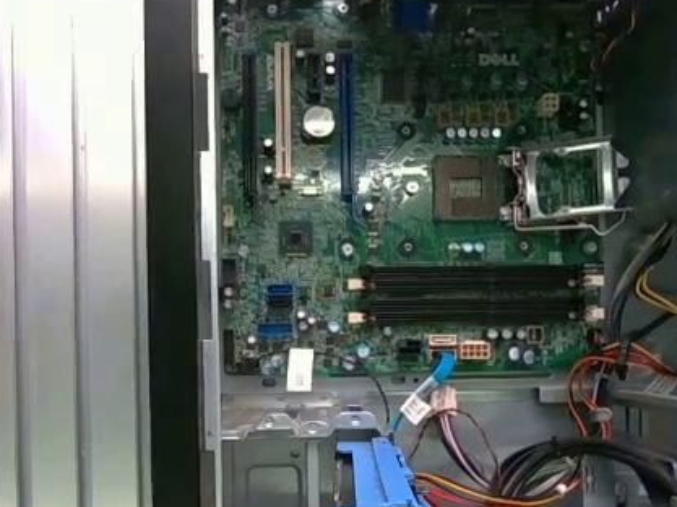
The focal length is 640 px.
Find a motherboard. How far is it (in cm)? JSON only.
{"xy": [377, 249], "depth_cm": 41.1}
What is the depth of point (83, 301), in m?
0.425
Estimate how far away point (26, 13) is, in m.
0.423
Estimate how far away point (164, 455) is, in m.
0.252
